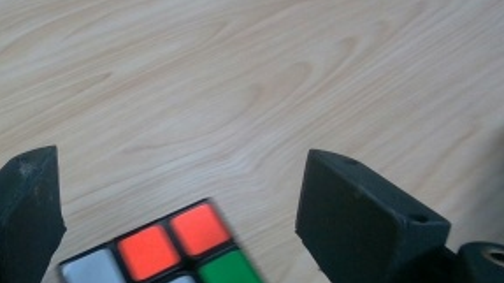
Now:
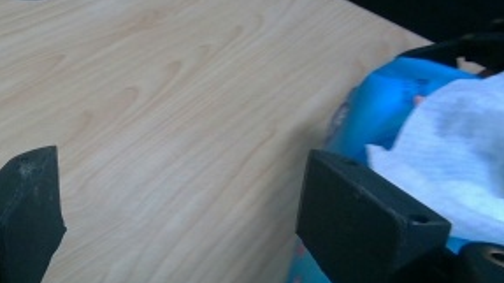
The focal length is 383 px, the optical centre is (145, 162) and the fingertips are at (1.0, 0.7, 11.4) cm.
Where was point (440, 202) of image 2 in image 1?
out of view
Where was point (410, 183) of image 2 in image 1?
out of view
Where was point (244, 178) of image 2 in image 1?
[444, 178]
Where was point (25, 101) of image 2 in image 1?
[190, 66]
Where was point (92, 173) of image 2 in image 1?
[267, 151]
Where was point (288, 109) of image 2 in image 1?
[493, 103]
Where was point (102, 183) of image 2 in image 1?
[280, 164]
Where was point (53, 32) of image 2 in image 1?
out of view
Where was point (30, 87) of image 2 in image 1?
[194, 52]
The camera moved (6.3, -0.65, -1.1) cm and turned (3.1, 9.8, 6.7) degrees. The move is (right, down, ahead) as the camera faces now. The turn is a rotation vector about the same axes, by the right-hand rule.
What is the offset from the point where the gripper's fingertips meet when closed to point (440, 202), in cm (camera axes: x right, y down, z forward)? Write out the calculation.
Match in image 1: out of view, so can't triangulate
Estimated depth ≈ 15.0 cm
Right of the camera ≈ 11.7 cm
Down from the camera ≈ 1.6 cm
From the fingertips = (right, down, depth) - fingertips = (11.7, 1.6, 15.0) - (1.0, 0.7, 11.4) = (10.7, 0.9, 3.6) cm
Would closing now pinch that exact spot? no
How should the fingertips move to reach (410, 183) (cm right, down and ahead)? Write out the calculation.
Match in image 1: out of view, so can't triangulate
Estimated depth ≈ 15.3 cm
Right of the camera = (x - centre x) × depth / focal length = (410 - 145) × 15.3 / 383 = 10.6 cm
Down from the camera = (y - centre y) × depth / focal length = (183 - 162) × 15.3 / 383 = 0.8 cm
From the fingertips = (right, down, depth) - fingertips = (10.6, 0.8, 15.3) - (1.0, 0.7, 11.4) = (9.6, 0.1, 3.9) cm
Would closing now pinch that exact spot? no
